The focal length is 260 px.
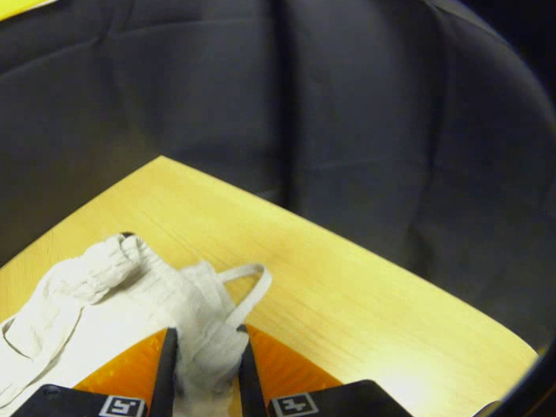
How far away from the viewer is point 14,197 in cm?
20.3

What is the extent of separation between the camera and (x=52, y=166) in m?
0.245

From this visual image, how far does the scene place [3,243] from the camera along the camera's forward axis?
205 millimetres

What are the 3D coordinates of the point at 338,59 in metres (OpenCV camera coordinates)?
(0.119, -0.267, 0.338)

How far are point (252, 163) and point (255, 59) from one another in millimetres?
229

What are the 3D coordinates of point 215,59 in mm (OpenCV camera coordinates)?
(-72, -252, 308)

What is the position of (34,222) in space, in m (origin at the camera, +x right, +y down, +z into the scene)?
(-0.359, 0.019, 0.250)

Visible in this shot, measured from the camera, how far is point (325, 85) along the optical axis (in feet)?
1.219

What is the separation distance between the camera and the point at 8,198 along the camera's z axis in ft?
0.636

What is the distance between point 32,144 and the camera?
0.657 feet

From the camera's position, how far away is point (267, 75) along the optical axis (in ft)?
1.246

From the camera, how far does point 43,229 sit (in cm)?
27.2

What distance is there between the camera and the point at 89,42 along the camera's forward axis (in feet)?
0.602
